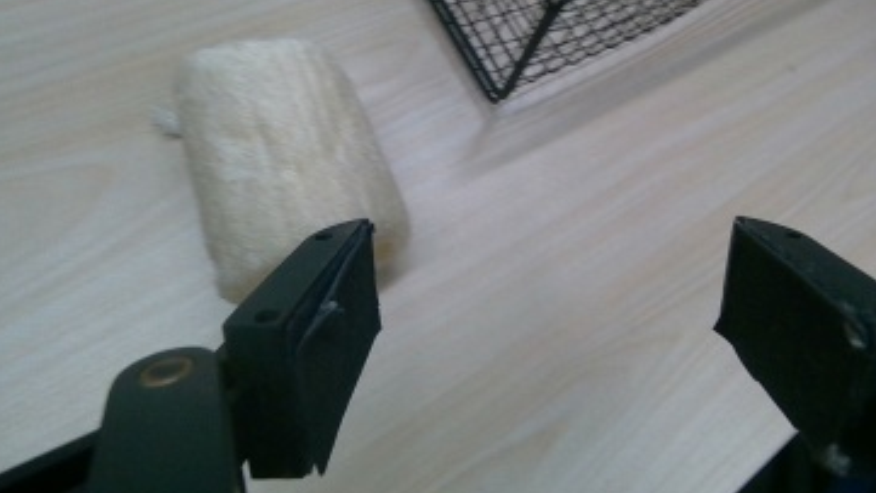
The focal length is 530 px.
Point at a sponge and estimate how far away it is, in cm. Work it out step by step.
Pixel: (289, 176)
Edge pixels: (193, 183), (373, 136)
Size in the image = sqrt((373 - 193)^2 + (183 - 136)^2) = 186 px
Actual size ≈ 5.8 cm
Depth = focal length * actual size / size in the image = 530 * 5.8 / 186 = 16.5 cm
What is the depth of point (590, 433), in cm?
22.0
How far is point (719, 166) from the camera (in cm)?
27.6
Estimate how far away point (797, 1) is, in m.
0.326
